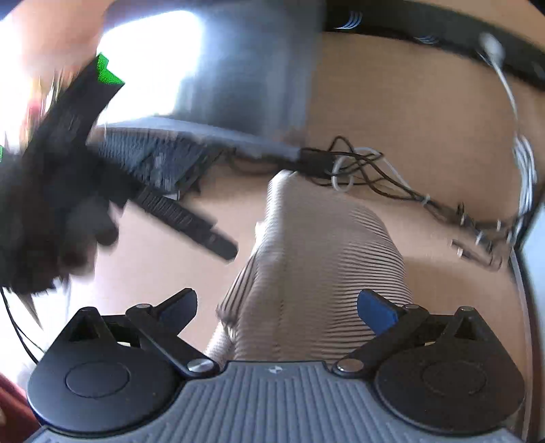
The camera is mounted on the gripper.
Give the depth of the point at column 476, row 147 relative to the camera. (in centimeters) The camera is 30.9 cm from the point at column 476, row 147.
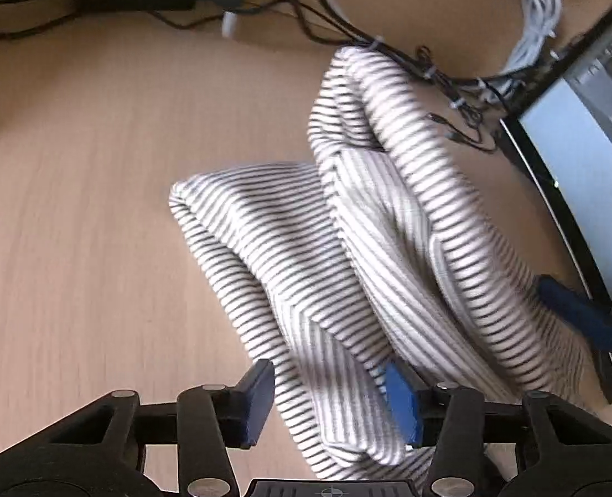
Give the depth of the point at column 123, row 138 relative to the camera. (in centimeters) The camera is 21.1 cm from the point at column 123, row 138.
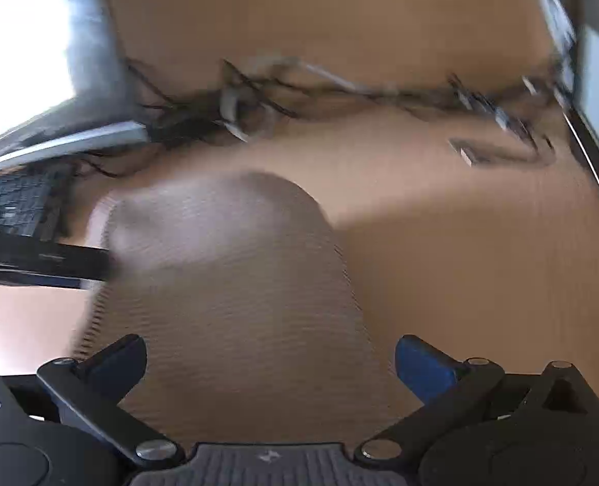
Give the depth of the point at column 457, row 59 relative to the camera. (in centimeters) The camera is 34.0 cm from the point at column 457, row 59.
